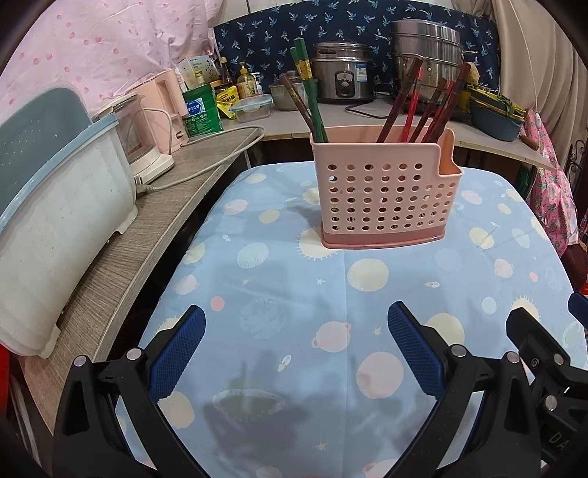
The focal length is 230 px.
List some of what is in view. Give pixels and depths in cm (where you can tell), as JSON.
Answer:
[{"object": "cord", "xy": [212, 167]}, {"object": "rice cooker", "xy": [342, 74], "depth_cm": 64.4}, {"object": "white bin", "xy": [54, 221]}, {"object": "tablecloth", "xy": [279, 294], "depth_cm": 26.3}]

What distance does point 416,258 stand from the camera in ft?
0.868

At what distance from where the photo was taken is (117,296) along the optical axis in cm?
21.1

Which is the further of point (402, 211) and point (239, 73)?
point (239, 73)

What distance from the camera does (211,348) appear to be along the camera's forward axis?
0.222m

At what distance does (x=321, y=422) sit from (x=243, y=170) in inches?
23.20

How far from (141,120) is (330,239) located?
54.1 cm

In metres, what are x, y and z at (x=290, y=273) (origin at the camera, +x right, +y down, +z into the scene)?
(-0.005, 0.044, 0.283)

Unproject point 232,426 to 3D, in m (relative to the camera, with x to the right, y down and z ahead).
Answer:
(-0.060, 0.183, 0.157)

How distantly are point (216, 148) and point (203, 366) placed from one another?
0.463 metres

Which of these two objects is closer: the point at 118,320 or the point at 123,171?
the point at 118,320

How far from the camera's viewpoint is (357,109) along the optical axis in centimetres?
67.9

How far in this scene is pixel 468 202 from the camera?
1.052 feet

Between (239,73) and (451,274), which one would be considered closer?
(451,274)

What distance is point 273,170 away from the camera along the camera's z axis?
1.599ft

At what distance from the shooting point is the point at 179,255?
1.159 feet

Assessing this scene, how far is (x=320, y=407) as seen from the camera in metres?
0.166

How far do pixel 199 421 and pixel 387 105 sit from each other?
1.005m
